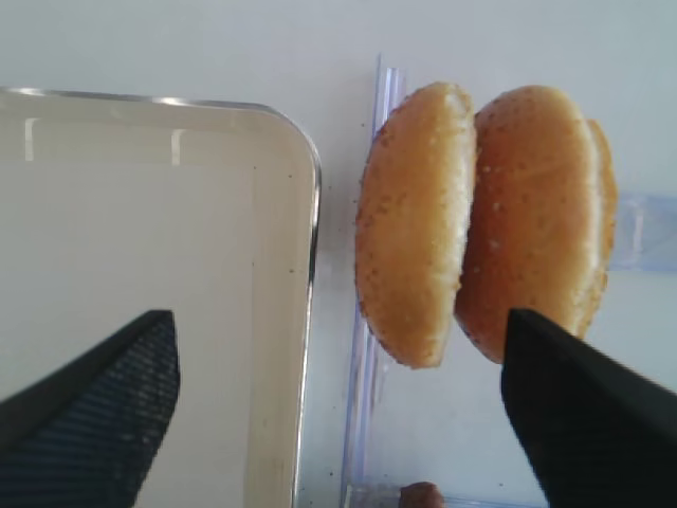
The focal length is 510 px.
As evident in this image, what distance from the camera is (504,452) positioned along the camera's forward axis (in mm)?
241

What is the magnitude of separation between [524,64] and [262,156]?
120 mm

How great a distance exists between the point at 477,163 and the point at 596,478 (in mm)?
97

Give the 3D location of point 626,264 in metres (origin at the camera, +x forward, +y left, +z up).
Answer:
(0.229, -0.125, -0.012)

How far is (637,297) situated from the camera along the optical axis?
0.230 meters

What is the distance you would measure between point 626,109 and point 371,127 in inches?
4.27

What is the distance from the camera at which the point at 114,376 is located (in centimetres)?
9.1

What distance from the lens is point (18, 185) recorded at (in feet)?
0.773

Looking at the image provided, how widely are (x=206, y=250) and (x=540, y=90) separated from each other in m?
0.154

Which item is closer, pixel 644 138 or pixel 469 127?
pixel 469 127

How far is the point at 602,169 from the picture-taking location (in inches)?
5.53

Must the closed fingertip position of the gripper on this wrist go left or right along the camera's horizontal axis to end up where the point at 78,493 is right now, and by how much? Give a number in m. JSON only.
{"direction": "left", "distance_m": 0.040}

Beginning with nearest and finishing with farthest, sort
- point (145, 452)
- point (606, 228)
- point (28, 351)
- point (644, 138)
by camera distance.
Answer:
point (145, 452)
point (606, 228)
point (644, 138)
point (28, 351)

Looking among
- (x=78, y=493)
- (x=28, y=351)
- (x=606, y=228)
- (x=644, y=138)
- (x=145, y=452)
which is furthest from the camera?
(x=28, y=351)

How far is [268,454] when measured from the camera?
247 mm

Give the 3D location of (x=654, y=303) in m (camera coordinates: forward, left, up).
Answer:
(0.230, -0.138, -0.029)

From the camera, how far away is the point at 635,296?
0.230m

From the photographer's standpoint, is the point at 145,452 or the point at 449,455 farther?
the point at 449,455

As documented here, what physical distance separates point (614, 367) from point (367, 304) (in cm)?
7.5

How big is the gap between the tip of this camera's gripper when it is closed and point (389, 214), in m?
0.038

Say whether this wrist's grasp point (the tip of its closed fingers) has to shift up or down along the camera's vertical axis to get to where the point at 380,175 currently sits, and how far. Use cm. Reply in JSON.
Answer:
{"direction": "up", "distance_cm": 4.3}

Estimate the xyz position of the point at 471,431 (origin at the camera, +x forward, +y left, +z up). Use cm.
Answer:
(24.1, -6.0, -9.0)

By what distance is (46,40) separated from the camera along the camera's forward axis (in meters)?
0.227

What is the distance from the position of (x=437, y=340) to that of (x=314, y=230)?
101 millimetres

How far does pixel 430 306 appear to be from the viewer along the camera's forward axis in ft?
0.453

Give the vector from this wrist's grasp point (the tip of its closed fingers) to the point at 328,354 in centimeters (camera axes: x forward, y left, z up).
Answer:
(11.8, 0.6, -2.9)

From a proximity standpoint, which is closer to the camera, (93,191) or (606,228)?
(606,228)
